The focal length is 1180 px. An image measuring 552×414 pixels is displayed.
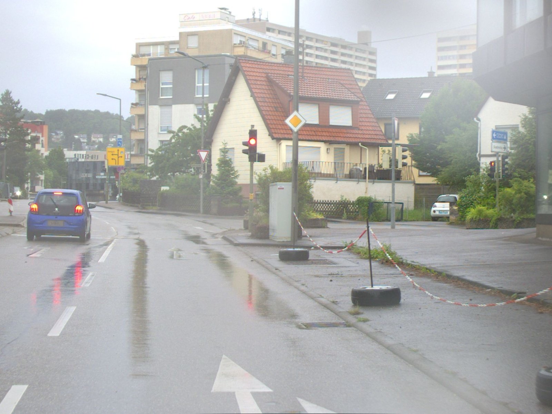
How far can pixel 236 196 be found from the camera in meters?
65.5

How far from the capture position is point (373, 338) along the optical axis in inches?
470

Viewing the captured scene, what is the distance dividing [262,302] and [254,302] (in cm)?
17

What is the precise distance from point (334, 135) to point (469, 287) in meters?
51.6

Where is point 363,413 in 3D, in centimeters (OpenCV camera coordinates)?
(59, 138, 798)

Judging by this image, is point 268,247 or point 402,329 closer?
point 402,329

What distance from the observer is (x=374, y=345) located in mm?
11395

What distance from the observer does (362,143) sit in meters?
69.8

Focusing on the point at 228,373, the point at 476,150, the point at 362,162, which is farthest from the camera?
the point at 362,162

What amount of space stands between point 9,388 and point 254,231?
26.8 metres

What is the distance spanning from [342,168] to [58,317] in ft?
183

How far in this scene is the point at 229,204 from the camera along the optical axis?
64994mm

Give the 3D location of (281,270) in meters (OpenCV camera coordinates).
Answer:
(0.10, 1.12, 20.95)

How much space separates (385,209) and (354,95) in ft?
40.2

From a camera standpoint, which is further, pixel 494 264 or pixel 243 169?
pixel 243 169

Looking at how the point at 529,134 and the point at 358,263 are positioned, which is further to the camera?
the point at 529,134

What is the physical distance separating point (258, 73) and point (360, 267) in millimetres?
48345

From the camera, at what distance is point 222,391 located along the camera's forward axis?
872 centimetres

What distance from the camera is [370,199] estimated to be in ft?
195

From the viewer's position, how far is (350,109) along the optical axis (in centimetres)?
6996

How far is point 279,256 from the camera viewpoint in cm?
2452

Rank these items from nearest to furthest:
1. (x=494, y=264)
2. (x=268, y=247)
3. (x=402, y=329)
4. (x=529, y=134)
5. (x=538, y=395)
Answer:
1. (x=538, y=395)
2. (x=402, y=329)
3. (x=494, y=264)
4. (x=268, y=247)
5. (x=529, y=134)

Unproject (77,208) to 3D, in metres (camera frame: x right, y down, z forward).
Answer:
(-5.42, 0.04, 32.34)
